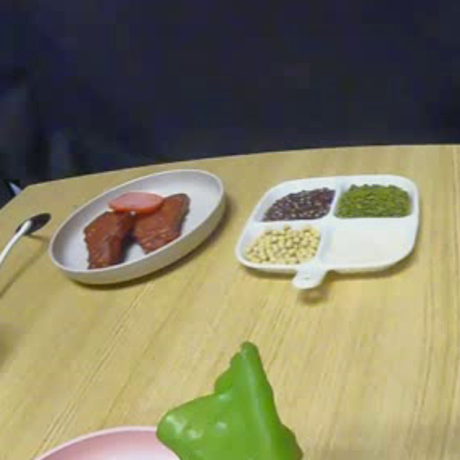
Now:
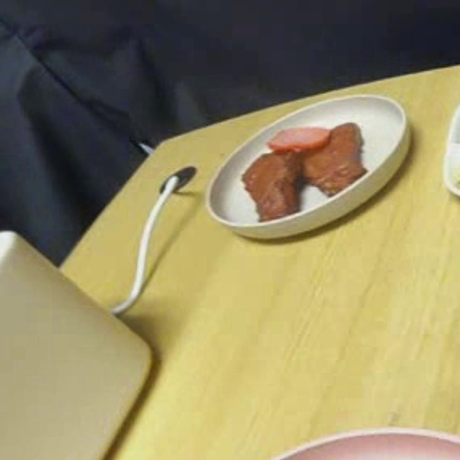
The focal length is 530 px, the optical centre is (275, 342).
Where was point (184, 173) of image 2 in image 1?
[39, 218]
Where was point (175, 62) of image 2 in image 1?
[57, 111]
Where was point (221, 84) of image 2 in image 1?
[93, 138]
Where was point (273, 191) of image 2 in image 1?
[104, 244]
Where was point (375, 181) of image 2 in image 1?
[184, 246]
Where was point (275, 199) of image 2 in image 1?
[104, 251]
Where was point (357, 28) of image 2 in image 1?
[218, 105]
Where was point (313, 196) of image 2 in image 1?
[136, 252]
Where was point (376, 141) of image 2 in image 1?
[196, 211]
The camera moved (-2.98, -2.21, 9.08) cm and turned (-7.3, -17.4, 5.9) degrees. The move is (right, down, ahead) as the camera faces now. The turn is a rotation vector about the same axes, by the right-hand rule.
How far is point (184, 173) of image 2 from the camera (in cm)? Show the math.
Match in image 1: (39, 218)
Lens distortion: too large to triangulate
Depth by eye ~ 65.2 cm
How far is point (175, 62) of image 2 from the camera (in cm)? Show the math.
Match in image 1: (57, 111)
Lens distortion: too large to triangulate
Depth by eye ~ 84.0 cm
